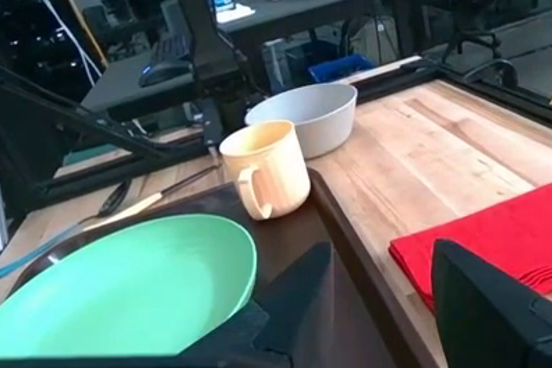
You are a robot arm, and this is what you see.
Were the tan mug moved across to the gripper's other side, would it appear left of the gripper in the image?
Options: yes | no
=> no
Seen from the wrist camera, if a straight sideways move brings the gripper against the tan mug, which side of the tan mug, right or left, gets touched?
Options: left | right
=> right
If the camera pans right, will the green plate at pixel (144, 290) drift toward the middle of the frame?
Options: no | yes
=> no
